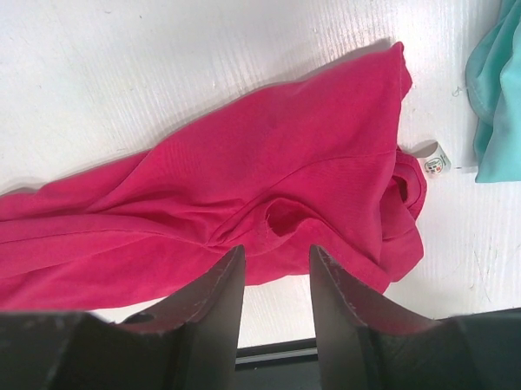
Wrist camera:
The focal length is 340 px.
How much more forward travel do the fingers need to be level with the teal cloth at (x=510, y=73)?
I'd say 12.5cm.
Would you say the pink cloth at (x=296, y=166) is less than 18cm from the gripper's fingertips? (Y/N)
Y
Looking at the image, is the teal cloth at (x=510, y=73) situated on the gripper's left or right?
Easy: right.
